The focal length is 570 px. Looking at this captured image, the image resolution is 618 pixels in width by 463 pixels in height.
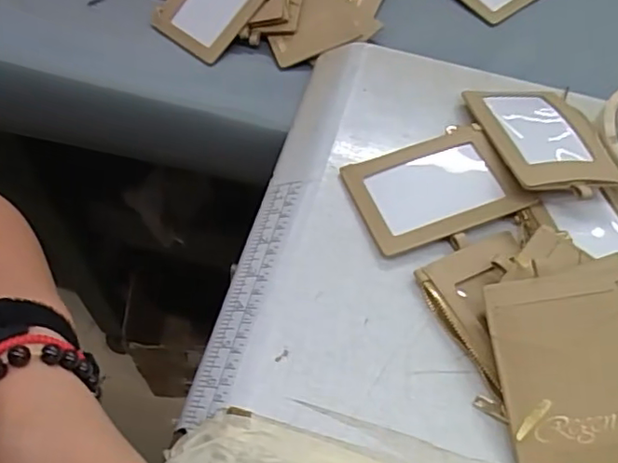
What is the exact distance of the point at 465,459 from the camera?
0.30 metres

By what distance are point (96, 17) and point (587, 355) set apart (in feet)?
1.54

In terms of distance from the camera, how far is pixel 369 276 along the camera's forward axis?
359mm

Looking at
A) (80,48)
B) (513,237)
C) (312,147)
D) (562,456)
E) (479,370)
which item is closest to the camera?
(562,456)

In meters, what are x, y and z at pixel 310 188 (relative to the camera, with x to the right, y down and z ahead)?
(0.001, -0.029, 0.393)

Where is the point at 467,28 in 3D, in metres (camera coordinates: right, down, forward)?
(0.151, -0.194, 0.563)

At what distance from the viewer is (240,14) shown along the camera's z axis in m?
0.50

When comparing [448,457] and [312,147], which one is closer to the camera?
[448,457]

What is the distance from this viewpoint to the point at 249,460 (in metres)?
0.30

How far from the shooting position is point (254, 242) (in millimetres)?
386

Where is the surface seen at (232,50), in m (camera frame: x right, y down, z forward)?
(-0.067, -0.156, 0.503)

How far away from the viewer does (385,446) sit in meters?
0.30

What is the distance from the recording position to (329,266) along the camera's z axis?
1.185 ft

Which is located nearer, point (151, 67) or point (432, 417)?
point (432, 417)

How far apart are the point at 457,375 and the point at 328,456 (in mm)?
89

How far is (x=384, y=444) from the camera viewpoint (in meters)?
0.31

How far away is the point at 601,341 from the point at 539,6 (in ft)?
1.33

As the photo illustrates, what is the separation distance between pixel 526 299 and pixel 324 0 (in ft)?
1.11

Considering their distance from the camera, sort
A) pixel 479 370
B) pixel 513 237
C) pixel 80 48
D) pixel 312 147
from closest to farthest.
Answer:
pixel 479 370 → pixel 513 237 → pixel 312 147 → pixel 80 48

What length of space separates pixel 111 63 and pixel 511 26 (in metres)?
0.38

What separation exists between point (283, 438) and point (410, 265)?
133 millimetres

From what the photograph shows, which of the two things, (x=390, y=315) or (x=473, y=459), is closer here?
(x=473, y=459)

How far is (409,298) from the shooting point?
35.2cm
